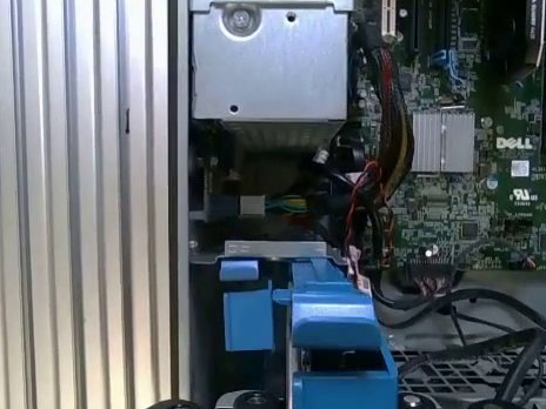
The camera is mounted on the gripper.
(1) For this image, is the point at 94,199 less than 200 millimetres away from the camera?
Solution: no
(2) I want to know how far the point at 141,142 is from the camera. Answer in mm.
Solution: approximately 360 millimetres
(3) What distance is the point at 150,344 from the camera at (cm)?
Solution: approximately 35.9 centimetres
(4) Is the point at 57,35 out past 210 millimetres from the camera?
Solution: yes
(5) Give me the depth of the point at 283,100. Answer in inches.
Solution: approximately 7.5 inches
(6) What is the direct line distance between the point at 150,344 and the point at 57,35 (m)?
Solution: approximately 0.245 metres
